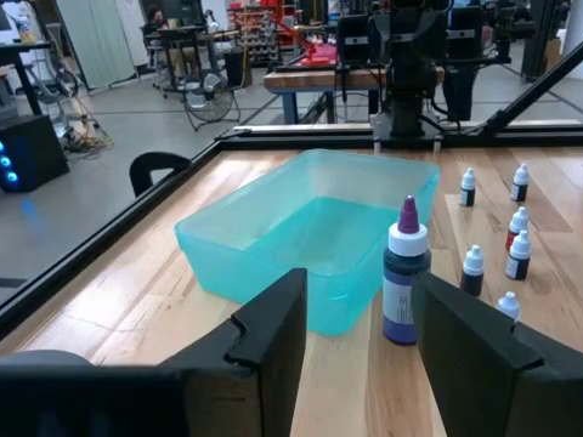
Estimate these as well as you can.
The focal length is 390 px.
Input: Work out how far the spot at pixel column 137, row 148 is from the camera's viewpoint. In centimetres, please.
Output: Somewhere near 405 cm.
Input: So how far away from us is the spot at pixel column 79, row 30 in this picture, in centimetres?
Output: Roughly 539 cm.
Input: The spot at pixel column 126, row 225 from the spot at pixel column 396, row 261, distance, in centimetres?
Output: Somewhere around 40 cm.
Input: Quick one: depth of the spot at pixel column 113, row 112, in centimetres?
Output: Looks like 534 cm.
Input: Depth-wise, which is further back, the spot at pixel column 396, row 261 or the spot at pixel column 134, row 73?
Output: The spot at pixel column 134, row 73 lies farther out.
